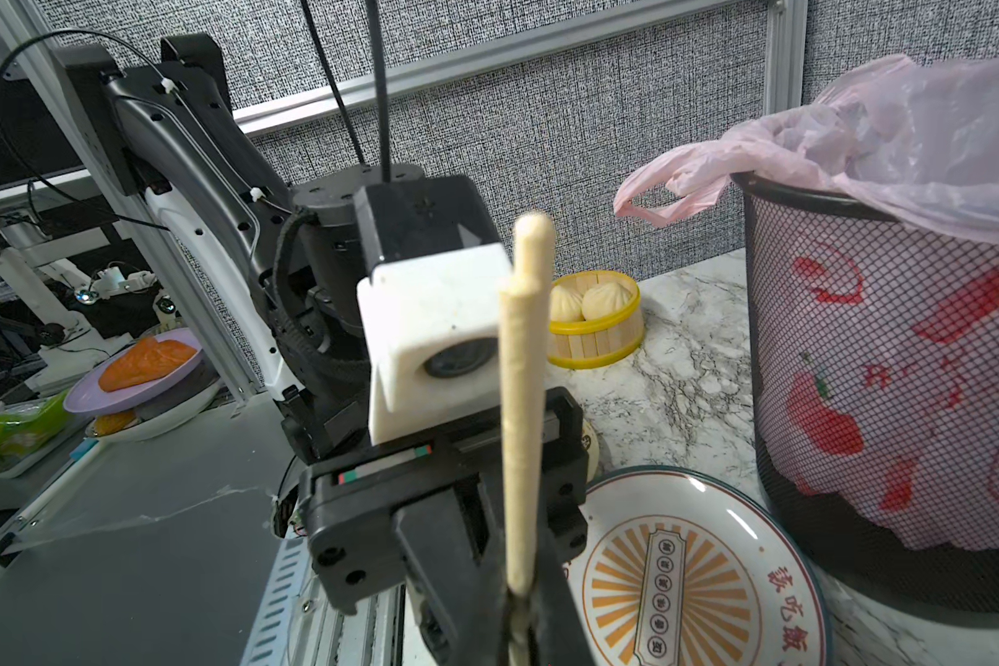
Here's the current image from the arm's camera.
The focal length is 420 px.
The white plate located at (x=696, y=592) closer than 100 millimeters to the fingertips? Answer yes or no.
no

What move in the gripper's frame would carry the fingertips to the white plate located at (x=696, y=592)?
129 millimeters to the right; 222 millimeters down; 133 millimeters forward

